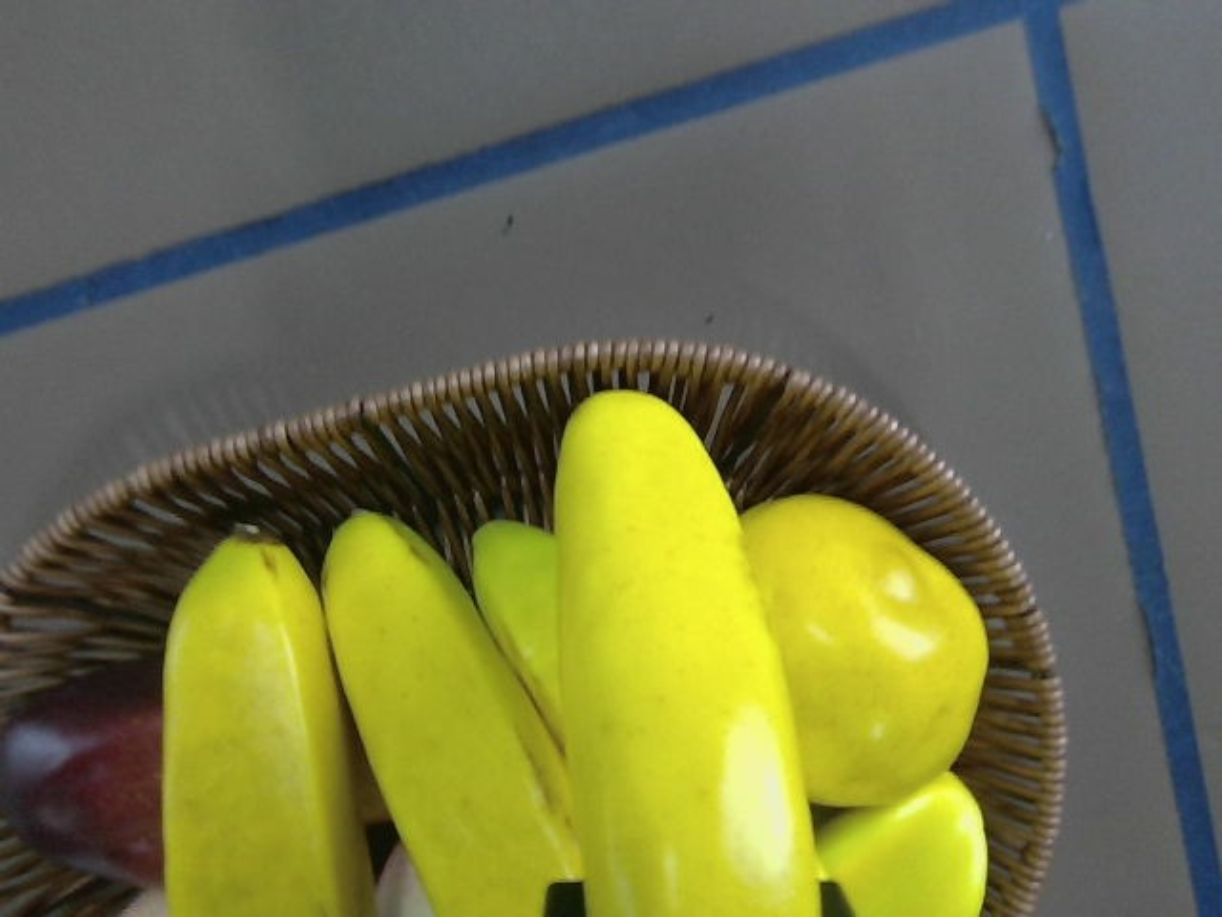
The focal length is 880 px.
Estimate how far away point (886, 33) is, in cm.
24.8
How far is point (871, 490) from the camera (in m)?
0.235
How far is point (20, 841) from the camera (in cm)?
25.8
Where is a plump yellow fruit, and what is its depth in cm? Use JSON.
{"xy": [875, 625], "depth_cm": 19.9}
